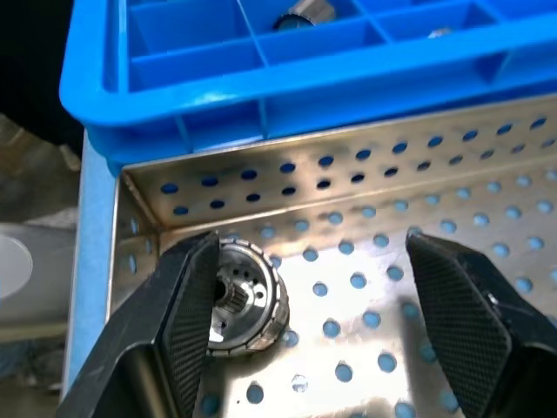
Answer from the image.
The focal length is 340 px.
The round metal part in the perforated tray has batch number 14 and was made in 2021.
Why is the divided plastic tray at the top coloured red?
It's blue, not red.

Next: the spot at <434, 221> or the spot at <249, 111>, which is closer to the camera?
the spot at <249, 111>

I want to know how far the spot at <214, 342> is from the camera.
10.1 cm

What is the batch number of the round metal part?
Batch number 14

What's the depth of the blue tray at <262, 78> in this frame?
10.1 cm

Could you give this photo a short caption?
A robot gripper reaches into a perforated metal tray beside a round metal gear-like part.

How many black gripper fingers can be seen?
There are two black gripper fingers.

